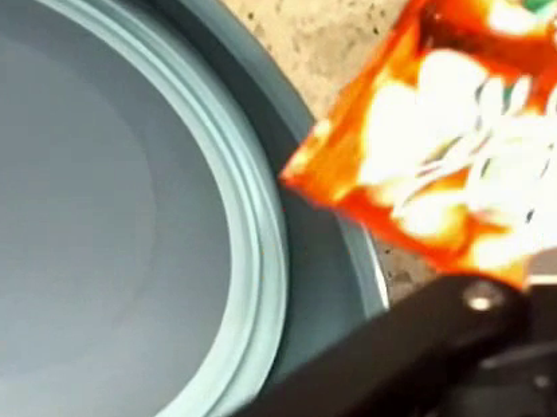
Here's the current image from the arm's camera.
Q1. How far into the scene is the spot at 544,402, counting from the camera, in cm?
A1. 12 centimeters.

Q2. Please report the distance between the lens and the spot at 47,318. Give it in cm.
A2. 39 centimeters.

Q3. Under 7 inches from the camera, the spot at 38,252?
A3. No.

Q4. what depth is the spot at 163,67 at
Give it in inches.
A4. 12 inches.

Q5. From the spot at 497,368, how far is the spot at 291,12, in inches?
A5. 10 inches.

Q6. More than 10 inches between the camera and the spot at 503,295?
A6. No.

